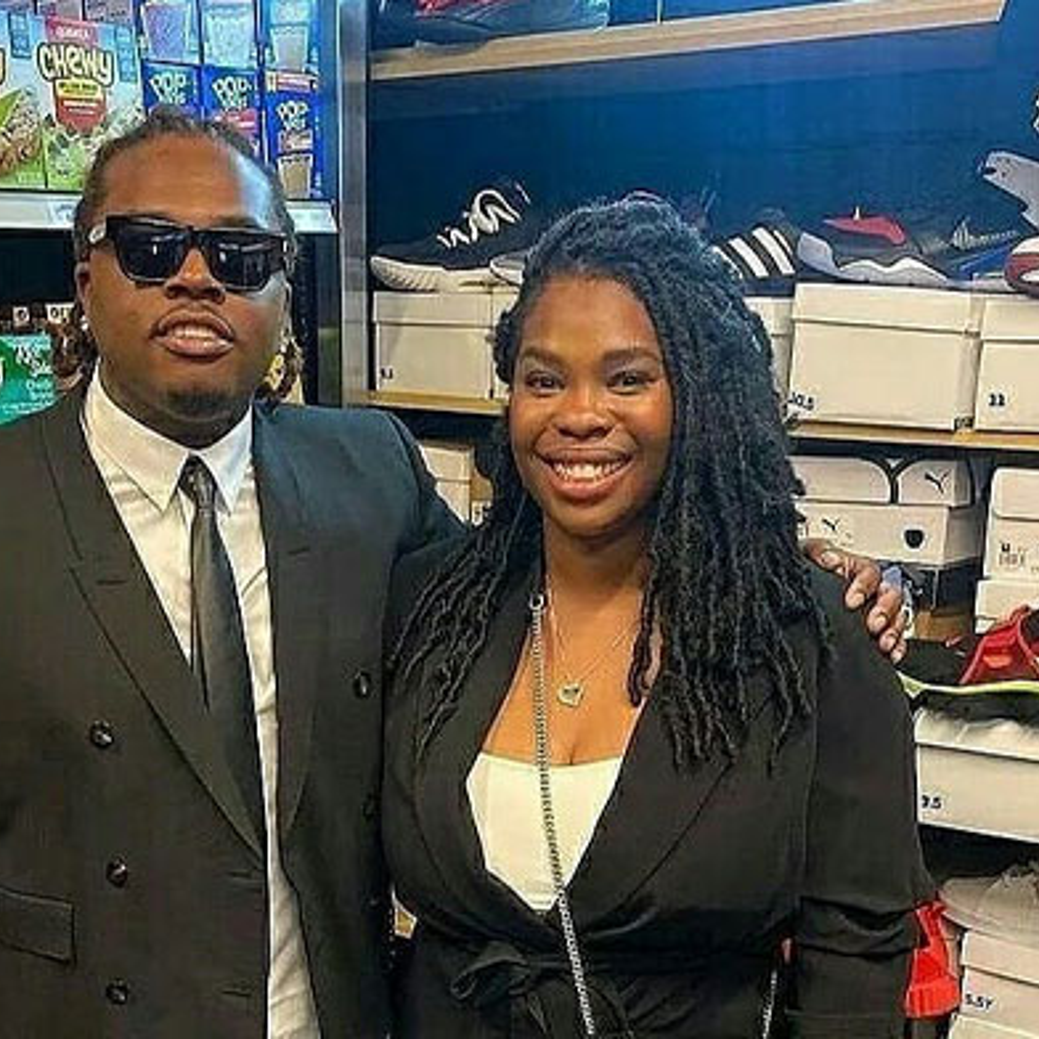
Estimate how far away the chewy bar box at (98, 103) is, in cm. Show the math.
Opposite edges: (69, 19), (75, 190)
True size ≈ 23.0 cm
Apparent size = √((75 - 69)² + (190 - 19)²) = 171 px
Focal length ≈ 1560 px
Depth = focal length · true size / apparent size = 1560 · 23.0 / 171 = 209.8 cm
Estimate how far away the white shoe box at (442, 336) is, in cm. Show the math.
Opposite edges: (371, 300), (513, 300)
True size ≈ 23.5 cm
Apparent size = 513 - 371 = 142 px
Depth = focal length · true size / apparent size = 1560 · 23.5 / 142 = 258.2 cm
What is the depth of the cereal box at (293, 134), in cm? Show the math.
Opposite edges: (292, 72), (296, 199)
True size ≈ 20.2 cm
Apparent size = √((296 - 292)² + (199 - 72)²) = 127 px
Depth = focal length · true size / apparent size = 1560 · 20.2 / 127 = 248.1 cm
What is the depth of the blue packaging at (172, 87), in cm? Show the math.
Opposite edges: (143, 87), (200, 87)
True size ≈ 8.3 cm
Apparent size = 200 - 143 = 57 px
Depth = focal length · true size / apparent size = 1560 · 8.3 / 57 = 227.2 cm
